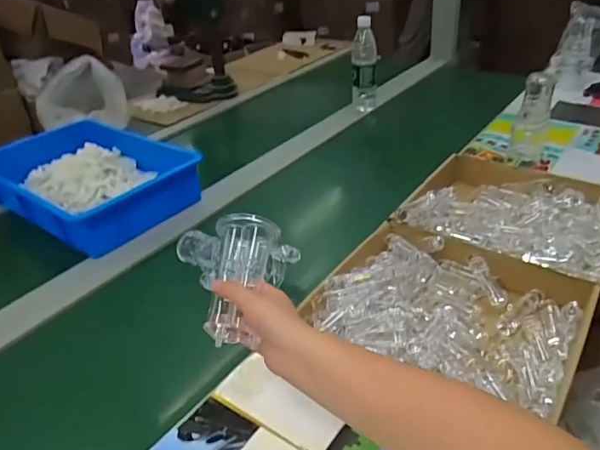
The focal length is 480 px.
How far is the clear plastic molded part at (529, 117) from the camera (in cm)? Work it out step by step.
Edges: (539, 71), (524, 164)
Actual size: about 19.2 cm
Apparent size = sqrt((539 - 524)^2 + (164 - 71)^2) = 94 px
Depth = focal length * actual size / apparent size = 480 * 19.2 / 94 = 98.0 cm
